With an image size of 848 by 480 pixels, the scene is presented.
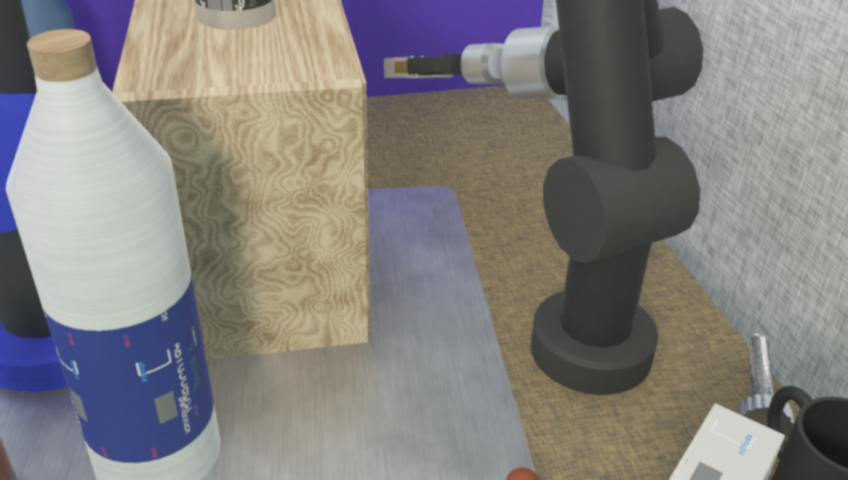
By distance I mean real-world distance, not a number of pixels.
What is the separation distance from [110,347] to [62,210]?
9.5cm

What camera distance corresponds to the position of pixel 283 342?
2.258ft

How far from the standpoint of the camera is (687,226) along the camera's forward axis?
0.608 meters

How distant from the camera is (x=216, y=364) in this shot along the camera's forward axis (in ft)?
2.230

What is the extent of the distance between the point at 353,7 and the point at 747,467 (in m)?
0.747

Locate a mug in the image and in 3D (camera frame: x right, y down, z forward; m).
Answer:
(819, 430), at (0.263, 0.127, 0.560)

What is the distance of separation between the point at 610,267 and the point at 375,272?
0.249m

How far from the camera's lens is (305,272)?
0.651 metres

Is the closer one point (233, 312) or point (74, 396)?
point (74, 396)

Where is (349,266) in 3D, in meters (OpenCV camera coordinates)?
(-0.058, 0.021, 0.656)

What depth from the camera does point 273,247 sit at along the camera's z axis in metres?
0.632

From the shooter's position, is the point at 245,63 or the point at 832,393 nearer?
the point at 245,63

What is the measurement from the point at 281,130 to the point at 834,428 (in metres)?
0.421

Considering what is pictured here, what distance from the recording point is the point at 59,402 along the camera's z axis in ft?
2.108

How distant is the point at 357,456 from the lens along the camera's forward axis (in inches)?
23.89

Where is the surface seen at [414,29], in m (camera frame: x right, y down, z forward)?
(-0.012, -0.269, 1.076)

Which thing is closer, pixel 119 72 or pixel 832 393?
pixel 119 72

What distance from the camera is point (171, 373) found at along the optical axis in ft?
1.710
